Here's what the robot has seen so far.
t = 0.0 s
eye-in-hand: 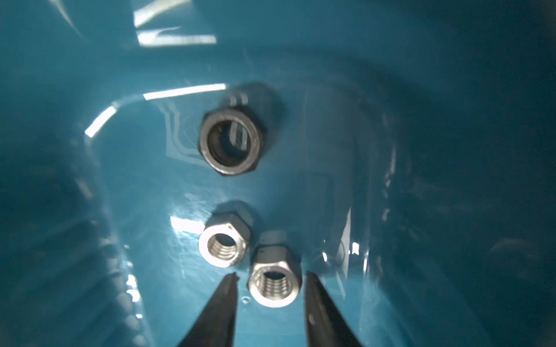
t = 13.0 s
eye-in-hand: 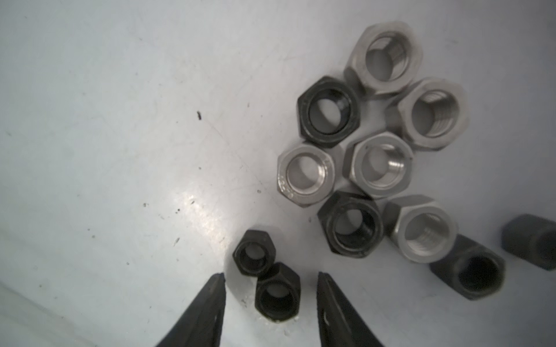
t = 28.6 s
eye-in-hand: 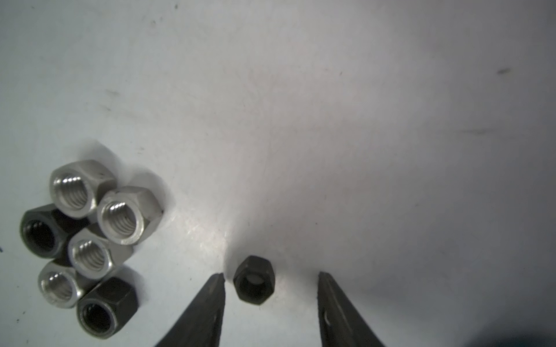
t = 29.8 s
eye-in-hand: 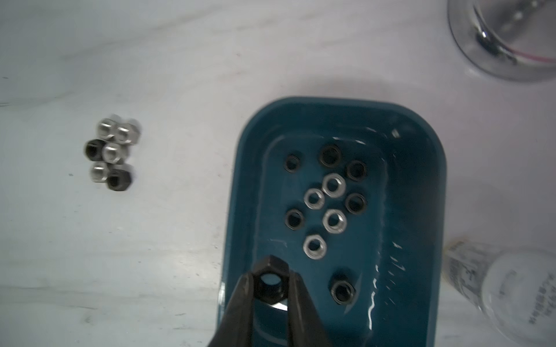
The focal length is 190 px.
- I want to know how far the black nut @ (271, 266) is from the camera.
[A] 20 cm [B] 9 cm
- B
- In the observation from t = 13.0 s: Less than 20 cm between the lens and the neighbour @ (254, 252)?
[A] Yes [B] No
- A
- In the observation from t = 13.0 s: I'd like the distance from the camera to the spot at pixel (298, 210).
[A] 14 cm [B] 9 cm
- B
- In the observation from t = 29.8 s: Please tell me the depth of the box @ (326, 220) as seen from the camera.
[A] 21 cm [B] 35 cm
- A
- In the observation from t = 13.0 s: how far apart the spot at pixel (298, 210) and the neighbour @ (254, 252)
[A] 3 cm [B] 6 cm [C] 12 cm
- A
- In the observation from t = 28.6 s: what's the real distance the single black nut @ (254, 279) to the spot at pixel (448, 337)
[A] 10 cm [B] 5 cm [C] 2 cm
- A
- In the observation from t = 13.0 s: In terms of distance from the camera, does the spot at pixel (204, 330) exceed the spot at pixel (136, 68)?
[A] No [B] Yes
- A
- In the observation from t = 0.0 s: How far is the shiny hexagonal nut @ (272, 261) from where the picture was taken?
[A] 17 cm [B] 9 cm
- B
